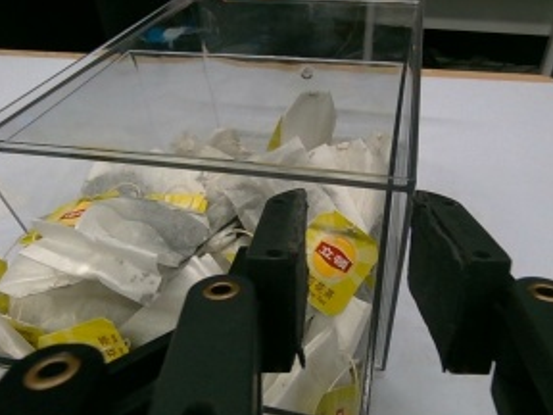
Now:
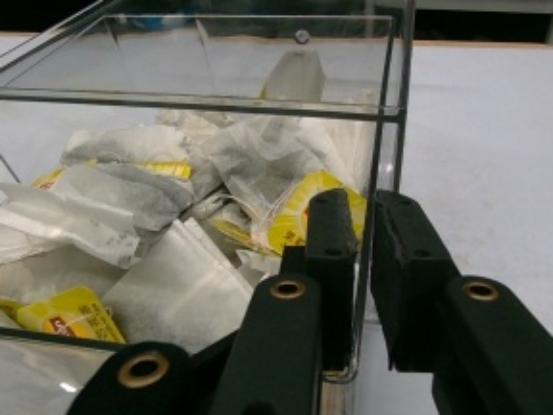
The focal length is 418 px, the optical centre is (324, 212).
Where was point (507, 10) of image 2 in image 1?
[505, 31]
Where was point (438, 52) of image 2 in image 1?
[441, 83]
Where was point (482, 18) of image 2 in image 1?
[480, 38]
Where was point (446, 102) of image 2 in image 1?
[448, 137]
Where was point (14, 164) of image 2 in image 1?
[18, 212]
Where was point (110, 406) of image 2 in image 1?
on the gripper
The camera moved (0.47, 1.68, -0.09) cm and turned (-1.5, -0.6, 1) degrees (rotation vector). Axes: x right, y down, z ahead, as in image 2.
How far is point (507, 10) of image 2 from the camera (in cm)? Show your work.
Match in image 1: (505, 31)
Lens distortion: small
Without the rotation = (505, 31) rotated by (1.5, 0.6, -1) degrees = (509, 14)
Shift in y = 14 − 10 = 4 px, too small to triangulate
Estimated depth ≈ 168.9 cm
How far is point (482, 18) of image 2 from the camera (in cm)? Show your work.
Match in image 1: (480, 38)
Lens distortion: small
Without the rotation = (480, 38) rotated by (1.5, 0.6, -1) degrees = (484, 22)
Shift in y = 22 − 18 = 4 px, too small to triangulate
Estimated depth ≈ 177.1 cm
